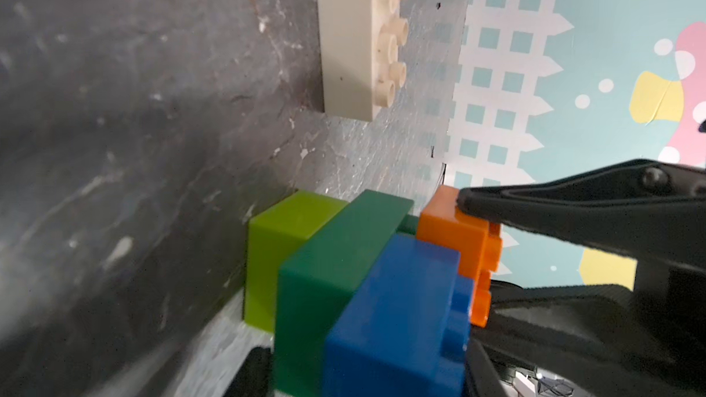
Vertical direction of the lime brick located at (284, 227) from the blue brick located at (396, 343) in the frame: up
To reach the blue brick located at (396, 343), the lime brick located at (284, 227) would have to move horizontally in the image, toward the right.
The orange brick located at (454, 230), as compared with the lime brick located at (284, 227), is found further to the right in the image.
Sliding the orange brick located at (454, 230) over to the blue brick located at (396, 343) would move it in the image in this vertical direction: down.
versus the orange brick located at (454, 230), the blue brick located at (396, 343) in camera depth: closer
